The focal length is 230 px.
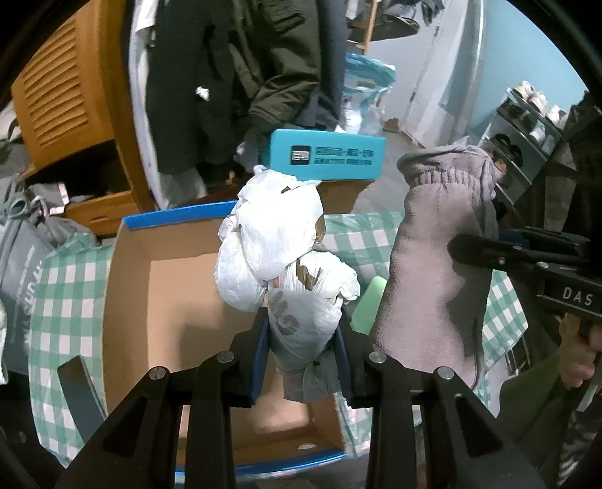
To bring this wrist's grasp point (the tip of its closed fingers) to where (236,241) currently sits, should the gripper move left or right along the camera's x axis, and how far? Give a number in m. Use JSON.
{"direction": "left", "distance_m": 0.033}

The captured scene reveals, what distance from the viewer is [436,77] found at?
44.78 inches

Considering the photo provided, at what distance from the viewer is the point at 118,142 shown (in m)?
0.456

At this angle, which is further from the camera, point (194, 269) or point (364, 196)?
point (364, 196)

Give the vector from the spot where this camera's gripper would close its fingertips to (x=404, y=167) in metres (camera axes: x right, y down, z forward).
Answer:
(0.080, -0.101, 0.024)

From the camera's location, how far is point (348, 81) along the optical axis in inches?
18.93

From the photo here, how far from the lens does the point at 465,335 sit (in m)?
0.122

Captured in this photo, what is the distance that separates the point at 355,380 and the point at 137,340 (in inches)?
11.81

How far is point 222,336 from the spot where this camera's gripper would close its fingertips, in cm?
21.2

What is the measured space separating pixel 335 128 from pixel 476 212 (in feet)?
1.682

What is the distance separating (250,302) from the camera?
120mm

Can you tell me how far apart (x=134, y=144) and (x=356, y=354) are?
31.64 inches

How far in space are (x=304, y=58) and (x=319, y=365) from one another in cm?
55.0

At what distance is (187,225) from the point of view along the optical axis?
0.291 m

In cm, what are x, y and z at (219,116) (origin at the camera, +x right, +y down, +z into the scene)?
(-19.2, -33.0, 45.8)

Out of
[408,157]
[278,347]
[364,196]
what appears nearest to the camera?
[278,347]

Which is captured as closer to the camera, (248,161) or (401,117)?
(248,161)

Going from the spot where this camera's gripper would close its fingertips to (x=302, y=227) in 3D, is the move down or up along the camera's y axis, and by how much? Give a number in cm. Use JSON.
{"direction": "up", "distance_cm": 4.7}

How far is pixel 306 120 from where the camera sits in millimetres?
525

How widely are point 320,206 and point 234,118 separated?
536 mm

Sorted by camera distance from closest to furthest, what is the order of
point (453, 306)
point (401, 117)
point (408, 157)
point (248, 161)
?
point (453, 306), point (408, 157), point (248, 161), point (401, 117)

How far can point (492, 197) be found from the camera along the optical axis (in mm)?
114

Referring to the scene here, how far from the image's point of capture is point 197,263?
348 millimetres

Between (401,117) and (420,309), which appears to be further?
(401,117)

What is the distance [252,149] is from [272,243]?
0.575 m

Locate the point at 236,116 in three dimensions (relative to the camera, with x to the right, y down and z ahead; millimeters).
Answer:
(-168, -367, 522)

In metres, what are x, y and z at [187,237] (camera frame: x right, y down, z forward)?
(-0.164, -0.024, 0.311)
